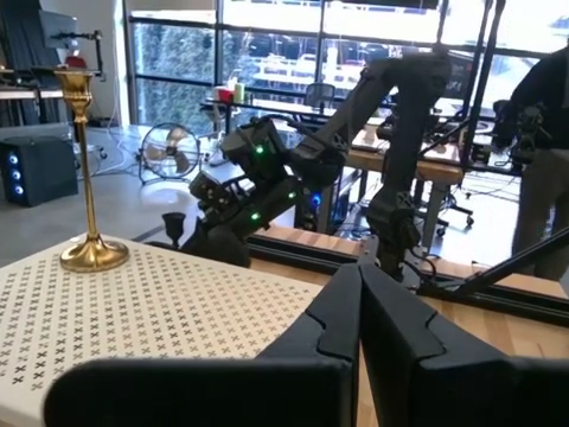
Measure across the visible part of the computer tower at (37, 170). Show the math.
Physical size ≈ 55.8 cm
Edges: (33, 138), (42, 201)
Size in the image = √((42 − 33)² + (201 − 138)²) = 64 px
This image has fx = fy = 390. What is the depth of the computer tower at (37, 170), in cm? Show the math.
Depth = focal length × physical size / size in the image = 390 × 55.8 / 64 = 340.0 cm
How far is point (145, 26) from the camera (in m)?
4.755
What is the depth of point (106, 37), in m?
4.790
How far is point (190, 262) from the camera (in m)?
0.454
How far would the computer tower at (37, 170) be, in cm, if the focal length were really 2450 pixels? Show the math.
Depth = focal length × physical size / size in the image = 2450 × 55.8 / 64 = 2136.1 cm
